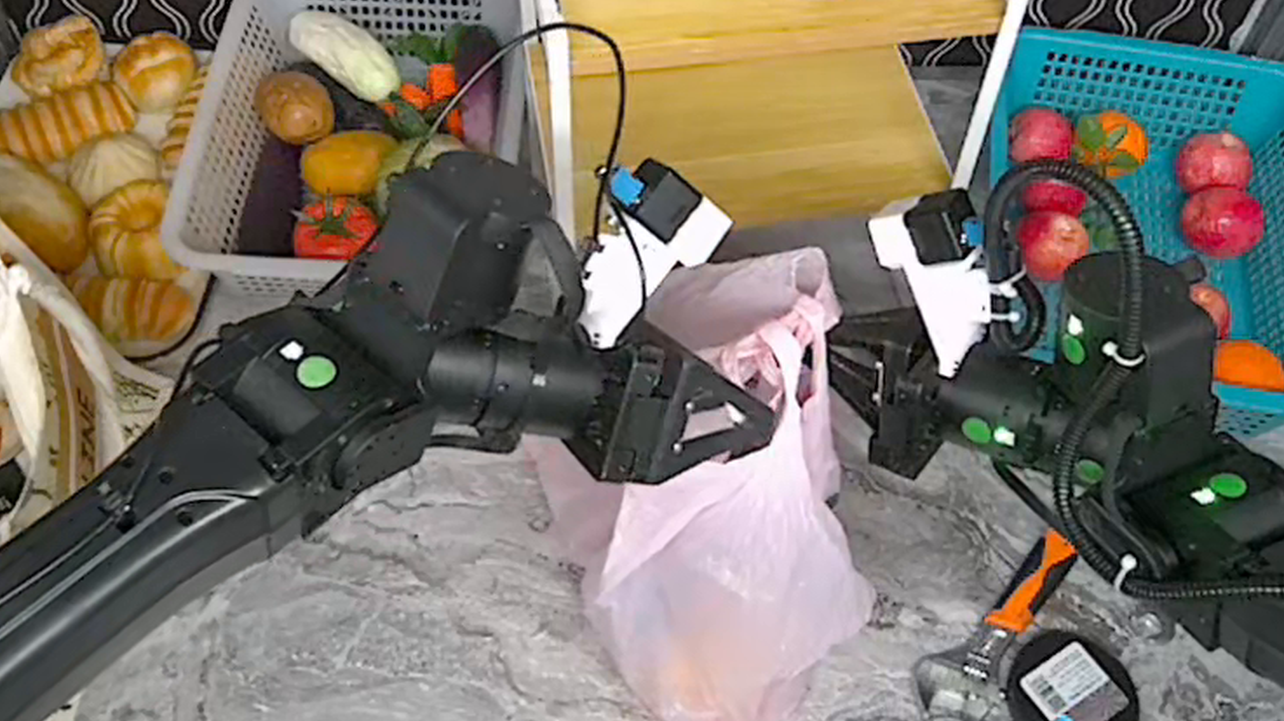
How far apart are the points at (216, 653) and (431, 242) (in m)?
0.48
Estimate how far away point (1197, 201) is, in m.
1.07
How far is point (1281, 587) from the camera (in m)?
0.55
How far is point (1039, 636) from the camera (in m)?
0.89
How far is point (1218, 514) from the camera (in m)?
0.58
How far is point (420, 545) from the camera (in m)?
0.94
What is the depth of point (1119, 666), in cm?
86.5
